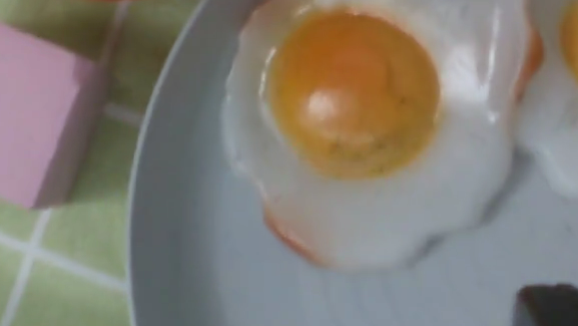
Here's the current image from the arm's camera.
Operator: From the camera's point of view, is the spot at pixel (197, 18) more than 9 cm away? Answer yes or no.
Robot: Yes
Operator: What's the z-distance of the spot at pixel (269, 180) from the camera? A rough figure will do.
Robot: 22 cm
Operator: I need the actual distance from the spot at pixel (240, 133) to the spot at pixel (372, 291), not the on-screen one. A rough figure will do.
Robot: 5 cm
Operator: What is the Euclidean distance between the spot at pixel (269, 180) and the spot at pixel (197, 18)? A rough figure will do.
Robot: 4 cm
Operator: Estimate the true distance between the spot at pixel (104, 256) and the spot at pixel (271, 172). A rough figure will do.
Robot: 5 cm
